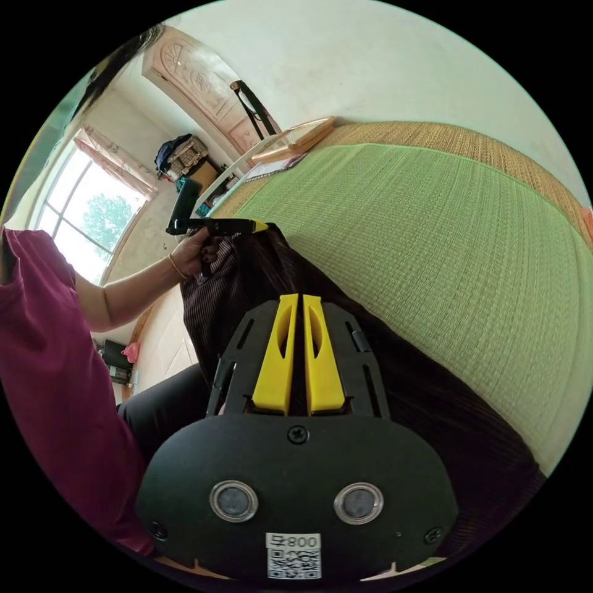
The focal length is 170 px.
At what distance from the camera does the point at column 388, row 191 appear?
35.3 cm
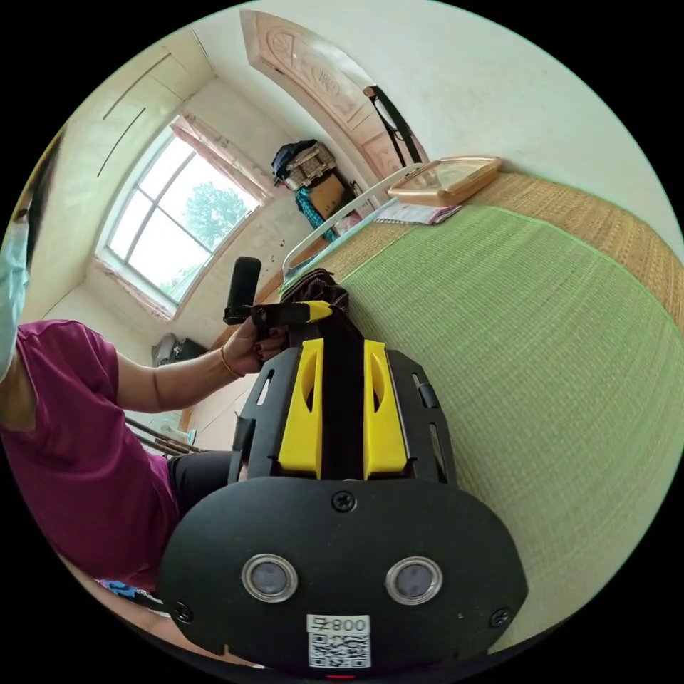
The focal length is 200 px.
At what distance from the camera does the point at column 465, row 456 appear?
24.4 cm
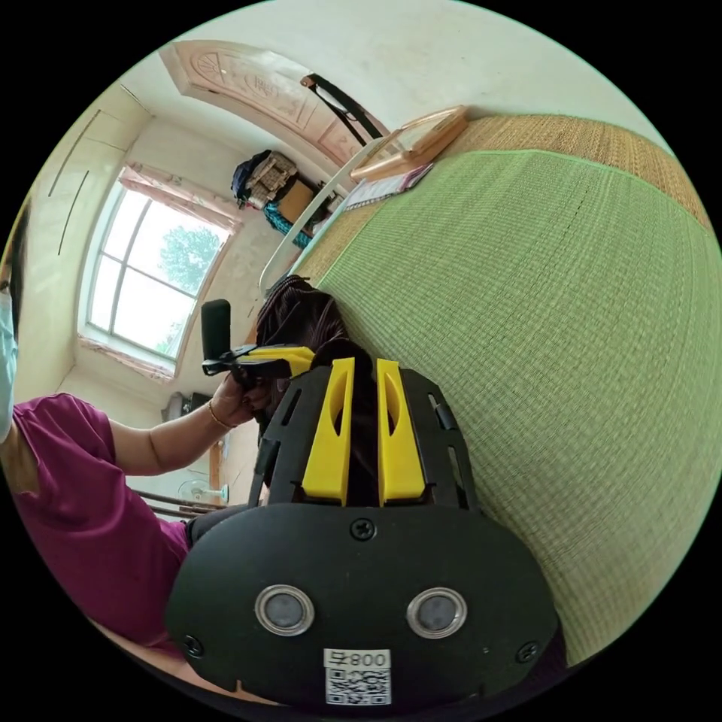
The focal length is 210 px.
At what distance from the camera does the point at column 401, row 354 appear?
32.4 cm
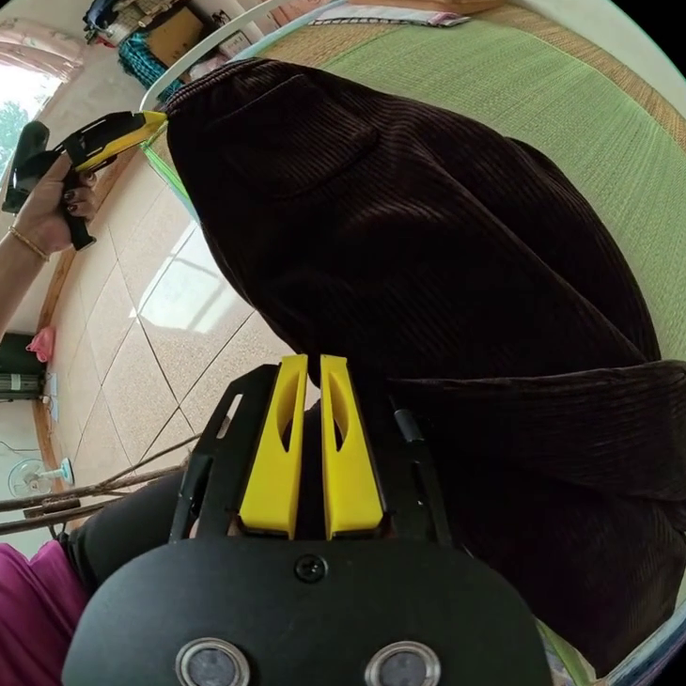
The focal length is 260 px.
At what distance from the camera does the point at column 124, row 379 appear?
139.3 cm
